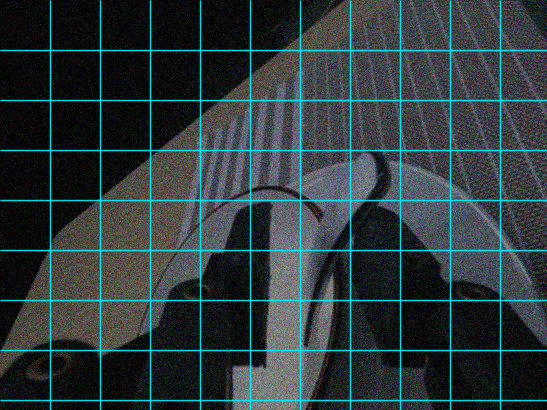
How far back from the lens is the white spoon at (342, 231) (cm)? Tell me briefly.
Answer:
Depth: 8.2 centimetres.
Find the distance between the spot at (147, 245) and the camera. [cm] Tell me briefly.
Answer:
The depth is 39.6 centimetres.
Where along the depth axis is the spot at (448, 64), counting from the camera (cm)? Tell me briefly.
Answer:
The spot at (448, 64) sits about 21.7 centimetres away.
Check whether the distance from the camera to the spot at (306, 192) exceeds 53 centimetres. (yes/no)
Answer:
No.
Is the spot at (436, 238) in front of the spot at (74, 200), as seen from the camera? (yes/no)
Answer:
Yes.
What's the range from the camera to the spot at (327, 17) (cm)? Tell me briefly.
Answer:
The camera is 35.6 centimetres from the spot at (327, 17).
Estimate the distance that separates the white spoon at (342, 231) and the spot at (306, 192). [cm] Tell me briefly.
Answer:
Approximately 14.4 centimetres.
